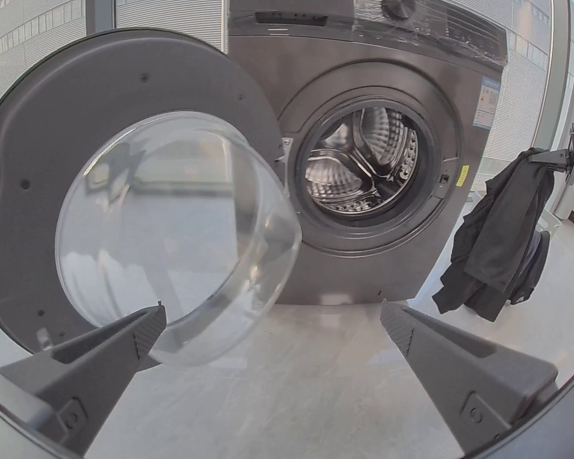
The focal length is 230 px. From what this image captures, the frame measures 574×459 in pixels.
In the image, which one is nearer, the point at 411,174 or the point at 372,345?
the point at 411,174

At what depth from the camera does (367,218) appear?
59.6 centimetres

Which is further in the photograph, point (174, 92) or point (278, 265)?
point (278, 265)

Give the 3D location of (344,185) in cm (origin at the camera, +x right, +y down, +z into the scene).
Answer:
(21.0, -15.3, 80.3)

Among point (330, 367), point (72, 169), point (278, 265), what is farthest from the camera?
point (330, 367)

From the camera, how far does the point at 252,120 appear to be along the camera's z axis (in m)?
0.286

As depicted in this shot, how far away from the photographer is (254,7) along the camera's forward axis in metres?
0.253

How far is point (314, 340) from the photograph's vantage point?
65.1 centimetres

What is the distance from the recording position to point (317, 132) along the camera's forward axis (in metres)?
0.407

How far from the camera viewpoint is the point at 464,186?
19.07 inches

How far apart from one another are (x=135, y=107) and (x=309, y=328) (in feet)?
2.277

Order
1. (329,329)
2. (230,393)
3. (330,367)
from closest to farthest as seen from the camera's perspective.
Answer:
(230,393), (330,367), (329,329)

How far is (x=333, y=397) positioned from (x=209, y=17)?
153.0 cm

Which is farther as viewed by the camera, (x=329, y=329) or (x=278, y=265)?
(x=329, y=329)

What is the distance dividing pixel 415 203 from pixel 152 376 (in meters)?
0.799

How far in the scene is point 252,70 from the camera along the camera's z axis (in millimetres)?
330

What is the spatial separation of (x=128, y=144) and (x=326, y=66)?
340 mm

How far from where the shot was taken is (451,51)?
11.78 inches

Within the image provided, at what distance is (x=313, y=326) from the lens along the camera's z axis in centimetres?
68.8

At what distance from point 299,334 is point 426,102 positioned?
673 millimetres

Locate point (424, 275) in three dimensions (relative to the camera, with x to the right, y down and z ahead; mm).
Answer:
(437, 156, 677)

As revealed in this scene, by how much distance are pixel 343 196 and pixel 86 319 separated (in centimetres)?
79.0

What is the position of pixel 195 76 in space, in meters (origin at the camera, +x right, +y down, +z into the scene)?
(-0.091, -0.150, 0.184)
